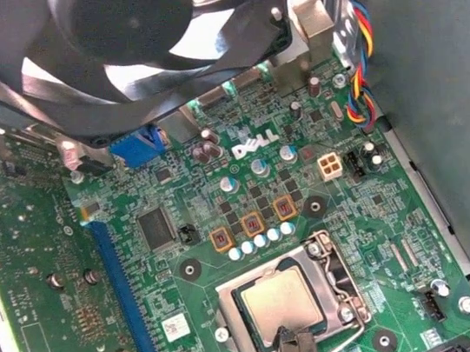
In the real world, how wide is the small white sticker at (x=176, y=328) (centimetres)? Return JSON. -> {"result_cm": 1.3}
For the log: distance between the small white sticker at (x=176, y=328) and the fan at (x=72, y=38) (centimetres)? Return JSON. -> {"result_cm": 14.1}
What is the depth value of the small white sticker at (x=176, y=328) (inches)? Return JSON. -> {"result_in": 7.2}
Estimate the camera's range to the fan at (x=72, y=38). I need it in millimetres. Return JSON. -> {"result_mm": 93}
